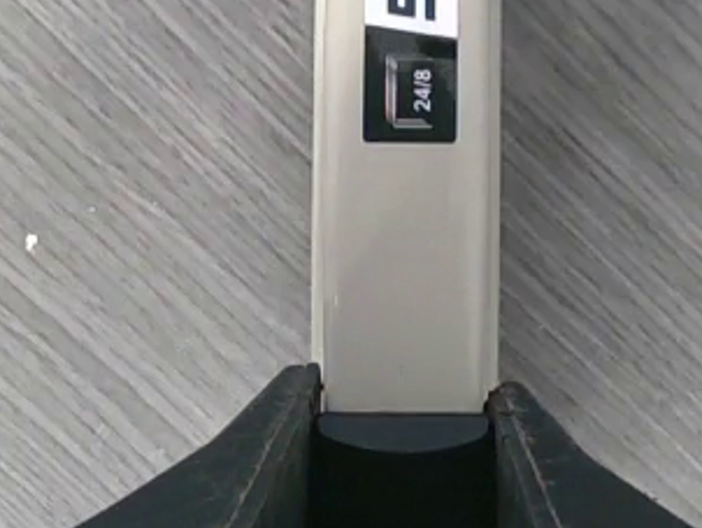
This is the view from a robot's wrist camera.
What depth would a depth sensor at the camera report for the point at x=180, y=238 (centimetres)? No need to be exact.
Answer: 18 cm
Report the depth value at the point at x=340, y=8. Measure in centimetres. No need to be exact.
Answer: 13 cm
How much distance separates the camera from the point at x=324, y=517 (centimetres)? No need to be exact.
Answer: 12 cm
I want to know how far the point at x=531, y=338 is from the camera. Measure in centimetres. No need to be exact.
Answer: 17 cm
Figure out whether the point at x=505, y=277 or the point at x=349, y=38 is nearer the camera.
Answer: The point at x=349, y=38
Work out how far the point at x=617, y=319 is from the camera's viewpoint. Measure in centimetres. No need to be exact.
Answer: 17 cm
